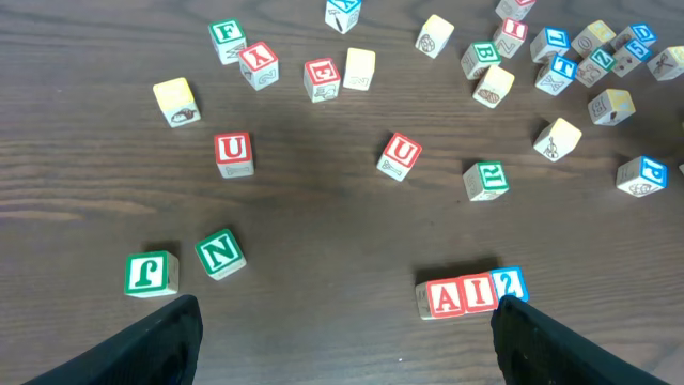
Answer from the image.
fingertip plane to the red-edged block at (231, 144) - 23cm
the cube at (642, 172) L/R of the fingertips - right
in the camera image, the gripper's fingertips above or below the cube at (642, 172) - below
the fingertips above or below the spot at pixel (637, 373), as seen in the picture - above
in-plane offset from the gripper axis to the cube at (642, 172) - right by 32cm; down by 7cm
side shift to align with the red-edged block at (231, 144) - left by 10cm
